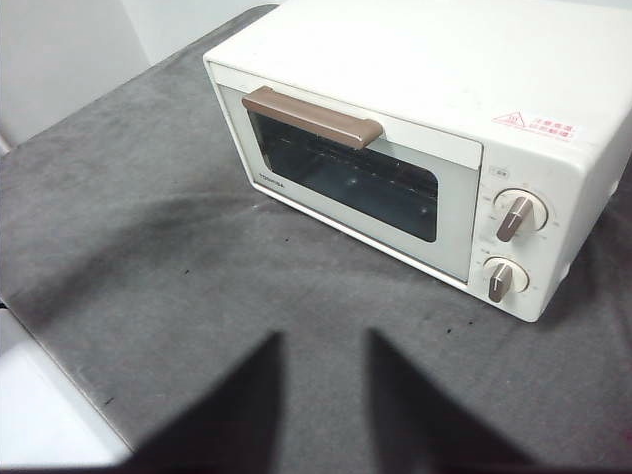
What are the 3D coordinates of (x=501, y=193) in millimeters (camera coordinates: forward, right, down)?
(313, 129, -30)

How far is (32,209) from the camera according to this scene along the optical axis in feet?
2.183

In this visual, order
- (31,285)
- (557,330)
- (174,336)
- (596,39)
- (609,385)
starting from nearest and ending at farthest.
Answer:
1. (596,39)
2. (609,385)
3. (557,330)
4. (174,336)
5. (31,285)

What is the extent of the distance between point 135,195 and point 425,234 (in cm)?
43.2

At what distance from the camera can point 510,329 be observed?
41.6 centimetres

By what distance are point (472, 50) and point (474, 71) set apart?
0.032 meters

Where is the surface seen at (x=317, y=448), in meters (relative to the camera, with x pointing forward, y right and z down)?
(0.378, 0.001, 0.177)

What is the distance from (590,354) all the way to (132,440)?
0.411 meters

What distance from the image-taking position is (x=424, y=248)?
16.77 inches

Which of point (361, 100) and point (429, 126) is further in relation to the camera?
point (361, 100)

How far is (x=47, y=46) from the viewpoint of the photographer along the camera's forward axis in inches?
50.53

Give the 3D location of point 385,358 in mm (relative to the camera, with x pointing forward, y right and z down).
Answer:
(101, 16, 27)

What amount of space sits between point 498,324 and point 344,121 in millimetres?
237

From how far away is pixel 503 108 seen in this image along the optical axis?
0.309 meters

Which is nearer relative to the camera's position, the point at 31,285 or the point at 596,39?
the point at 596,39

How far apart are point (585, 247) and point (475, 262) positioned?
0.160m

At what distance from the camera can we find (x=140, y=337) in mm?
483

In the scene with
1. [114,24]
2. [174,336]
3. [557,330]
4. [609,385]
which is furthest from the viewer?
[114,24]

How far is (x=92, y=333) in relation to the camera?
1.631 ft

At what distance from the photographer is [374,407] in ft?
0.348

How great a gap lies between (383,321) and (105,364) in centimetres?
28.7

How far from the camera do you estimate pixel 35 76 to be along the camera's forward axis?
129.7cm

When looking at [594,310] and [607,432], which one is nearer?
[607,432]
